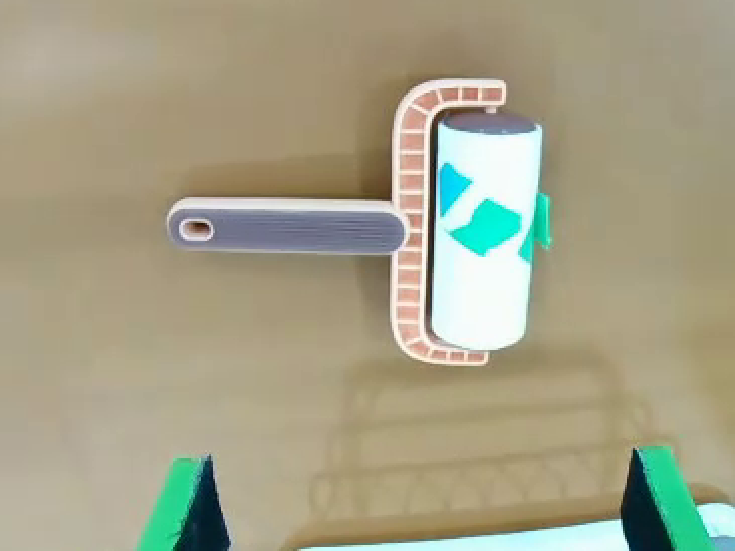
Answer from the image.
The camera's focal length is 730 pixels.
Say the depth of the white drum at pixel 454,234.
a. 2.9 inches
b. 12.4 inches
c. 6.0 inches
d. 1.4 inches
b

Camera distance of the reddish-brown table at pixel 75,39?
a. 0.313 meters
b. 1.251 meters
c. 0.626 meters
a

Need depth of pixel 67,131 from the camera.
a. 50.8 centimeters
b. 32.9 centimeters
b

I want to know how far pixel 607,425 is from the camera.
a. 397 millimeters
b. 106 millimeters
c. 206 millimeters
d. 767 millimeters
a

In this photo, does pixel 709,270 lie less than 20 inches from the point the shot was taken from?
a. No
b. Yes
b

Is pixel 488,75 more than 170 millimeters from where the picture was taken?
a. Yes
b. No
a

